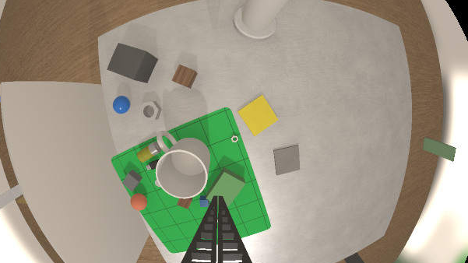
**Question:** Say whether the block at x=226, y=186 is less than 4 inches from the pincer tips.
**Answer:** No

**Question:** To point my fingers straight at the cube at x=184, y=76, up or down in my image?
**Answer:** Up, as the camera sees it.

**Question:** L/R offset to the tile at x=258, y=115 from the tips? Round it.
**Answer:** 3 inches right, approximately.

**Question:** Is the block at x=184, y=202 leftwards compared to the claw?
**Answer:** Yes

**Question:** Looking at the wrist camera feed, what's the up/down separation between the tile at x=258, y=115 and the gripper's pointing line? Round it.
**Answer:** Should be 3 inches up.

**Question:** Determine whether the battery at x=149, y=152 or the spot at pixel x=311, y=186 is closer to the gripper's fingertip.
**Answer:** The battery at x=149, y=152, it's closer.

**Question:** The block at x=203, y=201 is on the left or the right of the end effector?
**Answer:** Left, that's it.

**Question:** Determine the left-right offset of the spot at pixel x=138, y=64 from the fingertips. Round it.
**Answer:** Something like 6 inches left.

